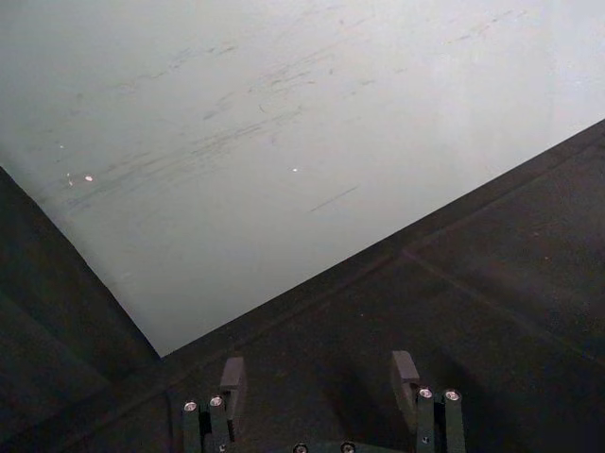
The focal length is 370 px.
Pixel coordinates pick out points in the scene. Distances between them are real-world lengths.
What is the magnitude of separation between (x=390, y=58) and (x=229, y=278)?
52.8 centimetres

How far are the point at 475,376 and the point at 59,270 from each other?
58.4 centimetres

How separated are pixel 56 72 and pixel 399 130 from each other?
602mm

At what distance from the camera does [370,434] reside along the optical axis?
256 mm

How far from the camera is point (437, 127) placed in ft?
2.59

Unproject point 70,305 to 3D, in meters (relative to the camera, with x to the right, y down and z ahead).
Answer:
(-0.366, 0.132, 0.578)

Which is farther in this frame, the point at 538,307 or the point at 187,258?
the point at 187,258

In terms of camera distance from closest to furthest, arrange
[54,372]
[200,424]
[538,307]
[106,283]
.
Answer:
[200,424] → [538,307] → [54,372] → [106,283]

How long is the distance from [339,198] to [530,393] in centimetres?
54.4

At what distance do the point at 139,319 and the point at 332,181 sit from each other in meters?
0.46

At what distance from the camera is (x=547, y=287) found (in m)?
0.32

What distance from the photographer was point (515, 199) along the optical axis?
17.00 inches

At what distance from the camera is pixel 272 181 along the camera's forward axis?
70.3cm

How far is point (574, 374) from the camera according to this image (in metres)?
0.25

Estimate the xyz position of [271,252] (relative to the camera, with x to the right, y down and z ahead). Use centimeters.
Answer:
(-6.5, 6.3, 74.7)

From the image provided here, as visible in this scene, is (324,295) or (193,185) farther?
(193,185)

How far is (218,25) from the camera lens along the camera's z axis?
0.59 m

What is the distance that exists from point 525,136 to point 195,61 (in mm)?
763

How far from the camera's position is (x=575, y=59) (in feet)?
2.84

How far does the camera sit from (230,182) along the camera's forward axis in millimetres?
677

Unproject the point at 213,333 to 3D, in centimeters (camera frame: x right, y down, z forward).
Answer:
(-10.1, 12.5, 41.3)

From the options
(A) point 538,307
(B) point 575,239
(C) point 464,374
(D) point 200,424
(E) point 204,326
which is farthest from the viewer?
(E) point 204,326

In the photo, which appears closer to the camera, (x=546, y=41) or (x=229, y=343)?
(x=229, y=343)
